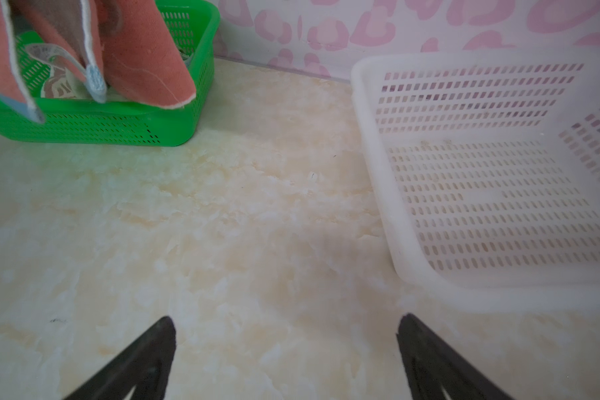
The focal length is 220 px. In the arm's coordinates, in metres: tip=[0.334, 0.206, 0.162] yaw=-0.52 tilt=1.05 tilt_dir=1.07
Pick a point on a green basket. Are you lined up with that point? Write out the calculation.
Green basket: pixel (106, 131)
Where the gripper would land if it went straight down: (287, 344)
Gap right in the image: about -0.247 m
Gap up in the image: about 0.236 m
Image right, in the arm's axes = (cos(yaw), sin(yaw)) = (cos(-0.52), sin(-0.52)) = (0.868, -0.497)
Image up, in the arm's axes = (-sin(yaw), cos(yaw)) = (0.497, 0.868)
Move = gap right * image right + gap up * image up = -0.247 * (0.868, -0.497) + 0.236 * (0.497, 0.868) = (-0.097, 0.328) m
Goal = tip + move = (0.334, 0.206) + (-0.097, 0.328) = (0.237, 0.534) m
Distance to move = sqrt((-0.097)^2 + 0.328^2) = 0.342 m
Lined up (within 0.02 m)? 0.342 >= 0.02, so no
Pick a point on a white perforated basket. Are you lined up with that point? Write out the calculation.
White perforated basket: pixel (486, 180)
Where the gripper would land if it went straight down: (287, 344)
Gap right in the image: about 0.268 m
Gap up in the image: about 0.172 m
Image right, in the arm's axes = (cos(yaw), sin(yaw)) = (cos(-0.52), sin(-0.52)) = (0.868, -0.497)
Image up, in the arm's axes = (-sin(yaw), cos(yaw)) = (0.497, 0.868)
Move = gap right * image right + gap up * image up = 0.268 * (0.868, -0.497) + 0.172 * (0.497, 0.868) = (0.318, 0.016) m
Goal = tip + move = (0.334, 0.206) + (0.318, 0.016) = (0.652, 0.222) m
Distance to move = sqrt(0.318^2 + 0.016^2) = 0.318 m
Lined up (within 0.02 m)? 0.318 >= 0.02, so no
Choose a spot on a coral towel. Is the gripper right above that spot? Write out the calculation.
Coral towel: pixel (140, 62)
Where the gripper would land if it went straight down: (287, 344)
Gap right in the image: about -0.149 m
Gap up in the image: about 0.232 m
Image right, in the arm's axes = (cos(yaw), sin(yaw)) = (cos(-0.52), sin(-0.52)) = (0.868, -0.497)
Image up, in the arm's axes = (-sin(yaw), cos(yaw)) = (0.497, 0.868)
Move = gap right * image right + gap up * image up = -0.149 * (0.868, -0.497) + 0.232 * (0.497, 0.868) = (-0.014, 0.275) m
Goal = tip + move = (0.334, 0.206) + (-0.014, 0.275) = (0.320, 0.481) m
Distance to move = sqrt((-0.014)^2 + 0.275^2) = 0.275 m
Lined up (within 0.02 m)? 0.275 >= 0.02, so no
